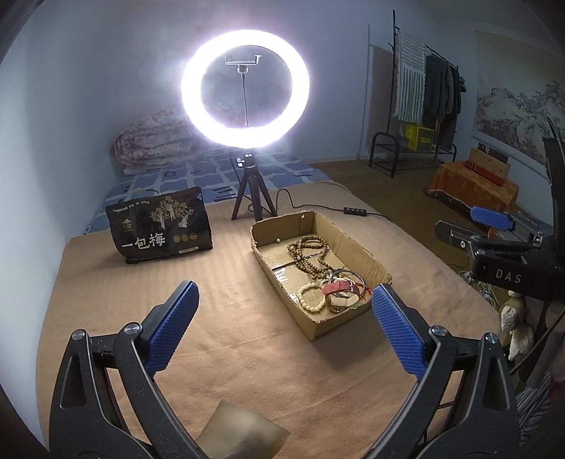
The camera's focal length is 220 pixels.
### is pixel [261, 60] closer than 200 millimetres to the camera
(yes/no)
No.

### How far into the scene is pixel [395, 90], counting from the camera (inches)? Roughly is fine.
60 inches.

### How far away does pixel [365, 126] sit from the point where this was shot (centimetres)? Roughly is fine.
205 centimetres.

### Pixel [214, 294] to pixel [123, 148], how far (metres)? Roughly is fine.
1.00 metres.

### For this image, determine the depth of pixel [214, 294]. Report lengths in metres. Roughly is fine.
0.37 metres.

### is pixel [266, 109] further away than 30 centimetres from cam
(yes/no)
Yes.

